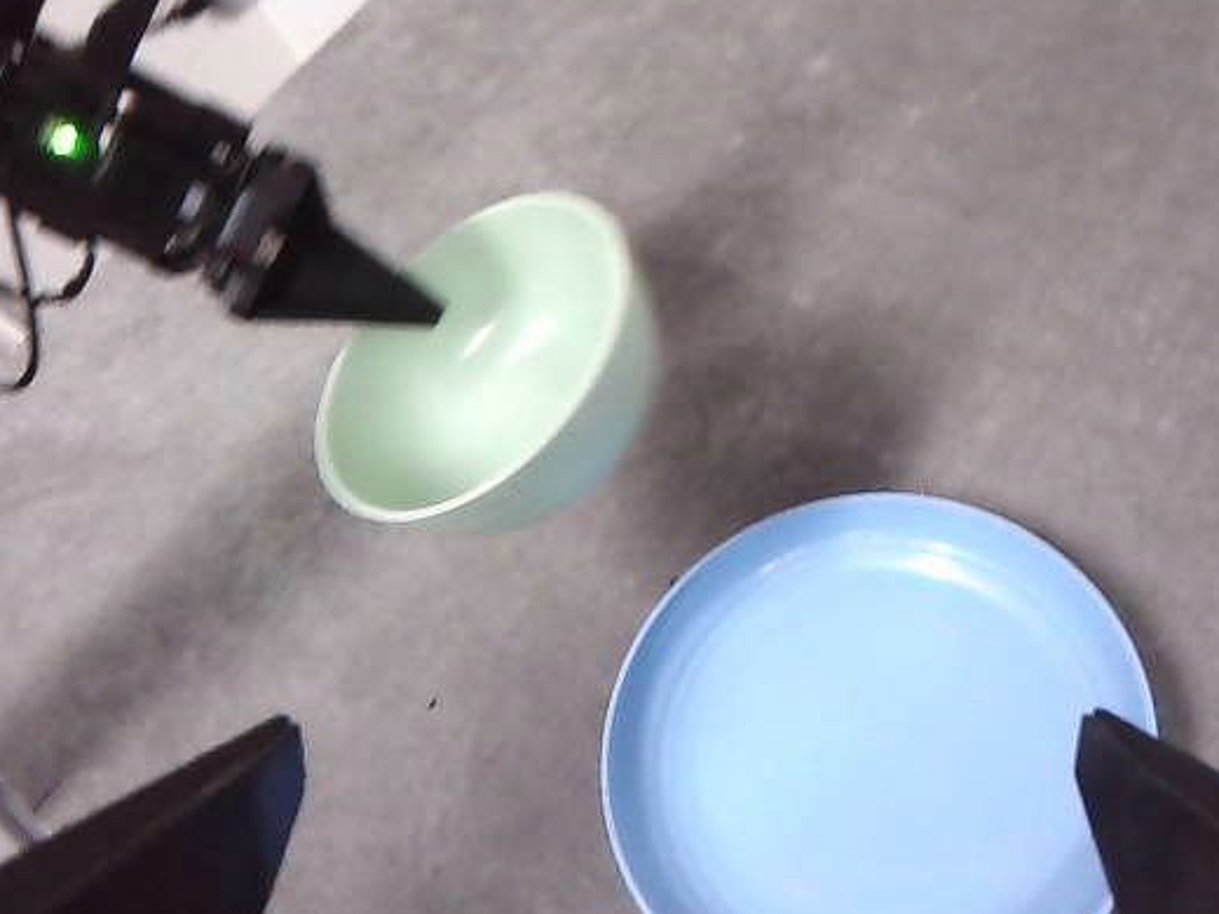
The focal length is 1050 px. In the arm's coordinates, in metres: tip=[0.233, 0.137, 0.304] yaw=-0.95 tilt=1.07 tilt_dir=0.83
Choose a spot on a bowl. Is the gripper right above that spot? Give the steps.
Bowl: at (486, 362)
Going straight down, the gripper lands: below the picture
Gap right in the picture ≈ -0.144 m
Gap up in the picture ≈ 0.253 m
Picture right, in the arm's axes = (cos(yaw), sin(yaw)) = (cos(-0.95), sin(-0.95)) = (0.582, -0.813)
Picture up, in the arm's axes = (-sin(yaw), cos(yaw)) = (0.813, 0.582)
Move = gap right * picture right + gap up * picture up = -0.144 * (0.582, -0.813) + 0.253 * (0.813, 0.582) = (0.122, 0.264) m
Target = tip + move = (0.233, 0.137) + (0.122, 0.264) = (0.355, 0.401) m
Distance to move = sqrt(0.122^2 + 0.264^2) = 0.291 m
Lined up (within 0.02 m)? 0.291 >= 0.02, so no
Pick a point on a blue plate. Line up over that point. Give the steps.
Blue plate: at (880, 755)
Going straight down, the gripper lands: below the picture
Gap right in the picture ≈ -0.022 m
Gap up in the picture ≈ 0.114 m
Picture right, in the arm's axes = (cos(yaw), sin(yaw)) = (cos(-0.95), sin(-0.95)) = (0.582, -0.813)
Picture up, in the arm's axes = (-sin(yaw), cos(yaw)) = (0.813, 0.582)
Move = gap right * picture right + gap up * picture up = -0.022 * (0.582, -0.813) + 0.114 * (0.813, 0.582) = (0.080, 0.084) m
Target = tip + move = (0.233, 0.137) + (0.080, 0.084) = (0.313, 0.221) m
Distance to move = sqrt(0.080^2 + 0.084^2) = 0.116 m
Lined up to begin with (within 0.02 m)? 0.116 >= 0.02, so no
